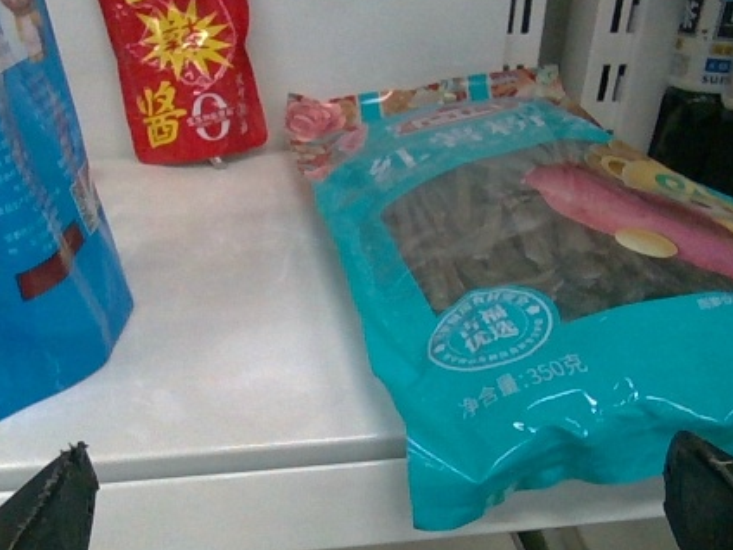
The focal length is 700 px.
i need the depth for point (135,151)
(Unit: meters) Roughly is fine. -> 0.49 meters.
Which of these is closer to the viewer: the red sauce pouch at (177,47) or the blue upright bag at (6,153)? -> The blue upright bag.
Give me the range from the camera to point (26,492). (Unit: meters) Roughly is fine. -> 0.08 meters.
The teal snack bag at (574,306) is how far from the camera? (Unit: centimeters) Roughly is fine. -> 23 centimeters.
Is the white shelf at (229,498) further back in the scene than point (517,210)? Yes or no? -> No.
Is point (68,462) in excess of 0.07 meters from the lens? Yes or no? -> Yes.
